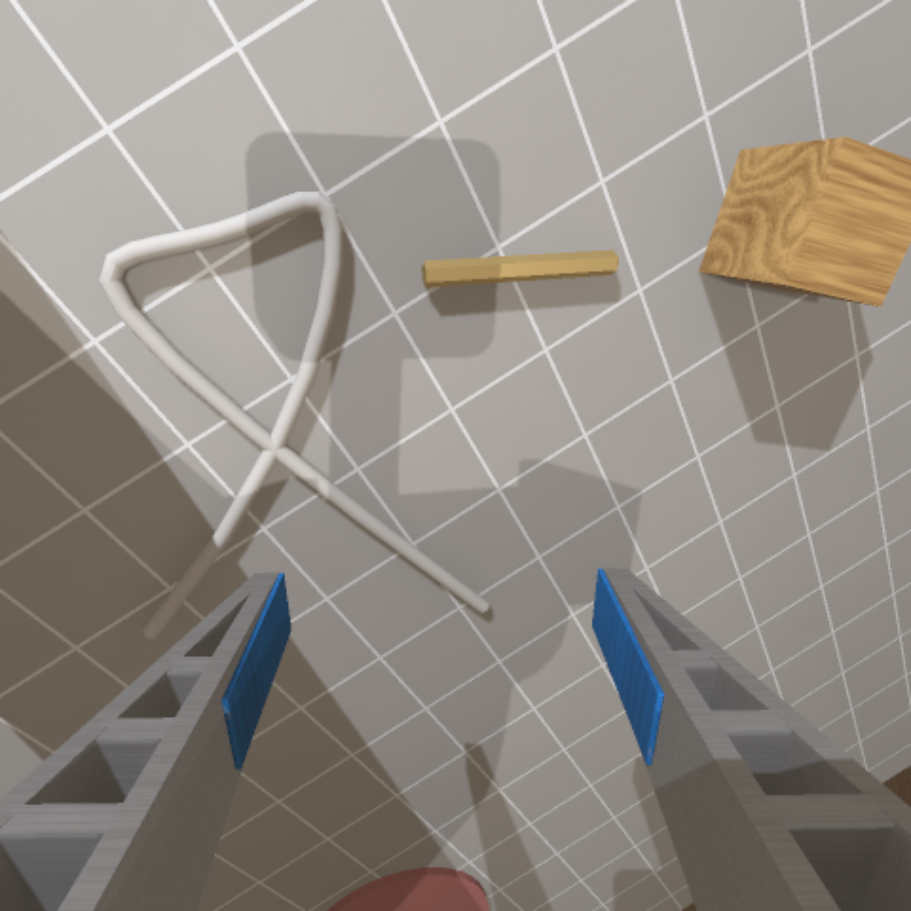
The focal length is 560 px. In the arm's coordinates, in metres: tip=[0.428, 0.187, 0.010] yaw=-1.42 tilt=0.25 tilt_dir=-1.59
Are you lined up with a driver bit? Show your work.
Driver bit: at (519, 268)
Going straight down, the gripper lands at: (375, 436)
Gap right in the image ≈ 0.049 m
Gap up in the image ≈ 0.055 m
Image right, in the arm's axes = (cos(yaw), sin(yaw)) = (cos(-1.42), sin(-1.42)) = (0.150, -0.989)
Image up, in the arm's axes = (-sin(yaw), cos(yaw)) = (0.989, 0.150)
Move = gap right × image right + gap up × image up = 0.049 × (0.150, -0.989) + 0.055 × (0.989, 0.150) = (0.062, -0.040) m
Target = tip + move = (0.428, 0.187) + (0.062, -0.040) = (0.490, 0.147) m
Distance to move = √(0.062² + (-0.040)²) = 0.074 m
Lined up (within 0.02 m)? 0.074 ≥ 0.02, so no
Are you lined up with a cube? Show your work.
Cube: at (820, 219)
Going straight down, the gripper lands at: (375, 436)
Gap right in the image ≈ 0.129 m
Gap up in the image ≈ 0.068 m
Image right, in the arm's axes = (cos(yaw), sin(yaw)) = (cos(-1.42), sin(-1.42)) = (0.150, -0.989)
Image up, in the arm's axes = (-sin(yaw), cos(yaw)) = (0.989, 0.150)
Move = gap right × image right + gap up × image up = 0.129 × (0.150, -0.989) + 0.068 × (0.989, 0.150) = (0.087, -0.117) m
Target = tip + move = (0.428, 0.187) + (0.087, -0.117) = (0.515, 0.070) m
Distance to move = √(0.087² + (-0.117)²) = 0.146 m
Lined up (within 0.02 m)? 0.146 ≥ 0.02, so no
